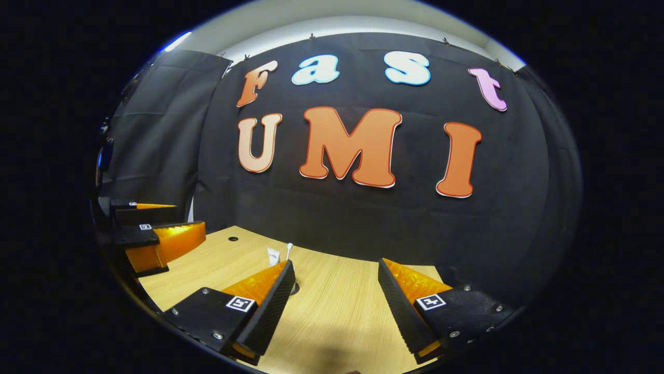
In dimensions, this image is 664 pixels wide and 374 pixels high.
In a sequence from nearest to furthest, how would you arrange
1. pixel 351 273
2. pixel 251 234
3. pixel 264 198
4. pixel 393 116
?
pixel 393 116 < pixel 351 273 < pixel 264 198 < pixel 251 234

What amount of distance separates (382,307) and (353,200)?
426 millimetres

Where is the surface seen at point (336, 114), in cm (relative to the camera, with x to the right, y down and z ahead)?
(1.4, -31.4, 53.8)

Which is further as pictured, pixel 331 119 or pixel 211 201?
pixel 211 201

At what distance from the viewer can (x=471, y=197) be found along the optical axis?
1.445 feet

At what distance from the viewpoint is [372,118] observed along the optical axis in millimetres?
506

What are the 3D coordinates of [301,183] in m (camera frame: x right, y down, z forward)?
(-0.121, -0.036, 0.632)

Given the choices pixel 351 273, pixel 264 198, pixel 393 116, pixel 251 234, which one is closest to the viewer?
pixel 393 116

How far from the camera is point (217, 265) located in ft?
1.59

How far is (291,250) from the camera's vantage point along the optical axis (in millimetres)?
732

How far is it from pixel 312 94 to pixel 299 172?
1.194 ft

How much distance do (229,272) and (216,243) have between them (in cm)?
27.4

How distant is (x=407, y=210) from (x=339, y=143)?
13.81 inches

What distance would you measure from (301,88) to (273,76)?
235mm

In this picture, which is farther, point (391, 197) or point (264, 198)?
point (264, 198)

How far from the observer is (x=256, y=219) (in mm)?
746

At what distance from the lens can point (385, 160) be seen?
522mm

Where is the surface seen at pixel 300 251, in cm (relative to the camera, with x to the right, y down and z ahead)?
(-15.6, 32.2, 73.3)

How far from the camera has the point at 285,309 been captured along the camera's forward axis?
35.0cm

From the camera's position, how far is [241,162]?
71.1cm

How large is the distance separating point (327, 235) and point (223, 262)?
0.47m

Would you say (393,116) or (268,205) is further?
(268,205)

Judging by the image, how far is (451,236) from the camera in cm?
48.1
